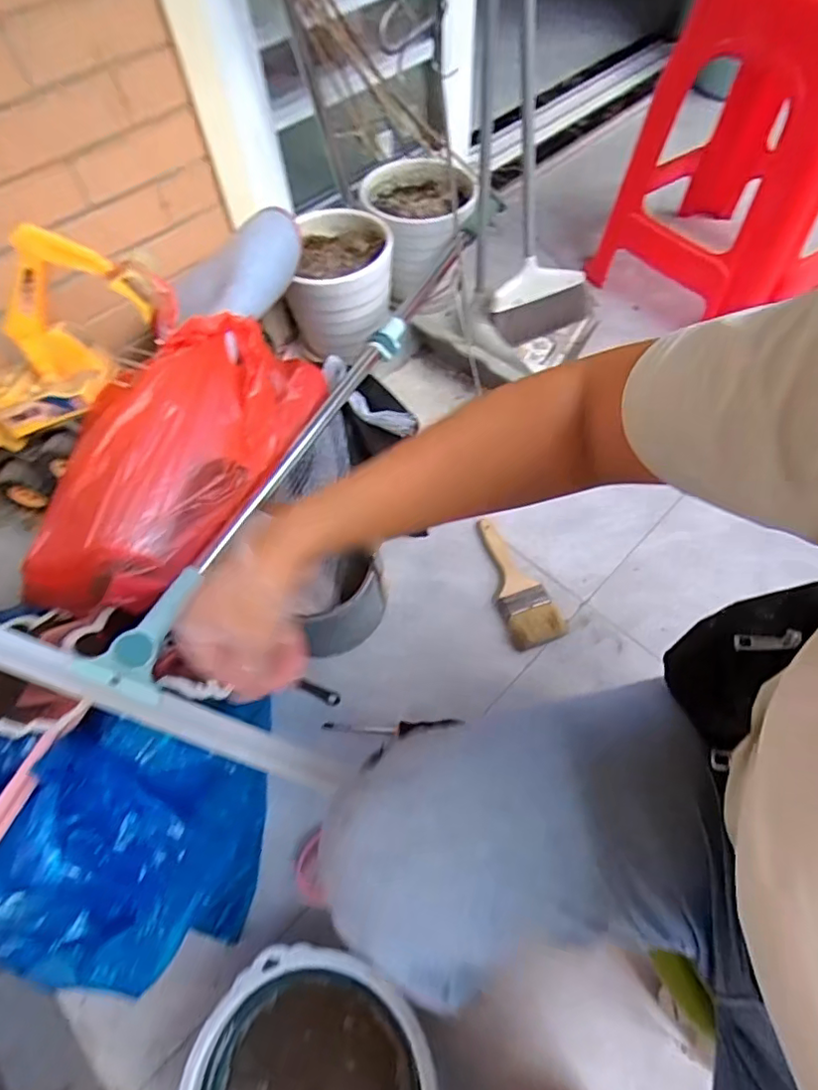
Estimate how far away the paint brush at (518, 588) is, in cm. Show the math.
Edges: (488, 519), (542, 645)
Real size parallel to the image plane ~ 20.4 cm
Apparent size = sqrt((542 - 488)**2 + (645 - 519)**2) = 137 px
Focal length ~ 570 px
Distance = focal length * real size / apparent size = 570 * 20.4 / 137 = 84.9 cm
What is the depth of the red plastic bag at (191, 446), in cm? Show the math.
Edges: (259, 323), (39, 606)
Real size parallel to the image plane ~ 40.0 cm
Apparent size = sqrt((259 - 39)**2 + (606 - 323)**2) = 358 px
Distance = focal length * real size / apparent size = 570 * 40.0 / 358 = 63.7 cm
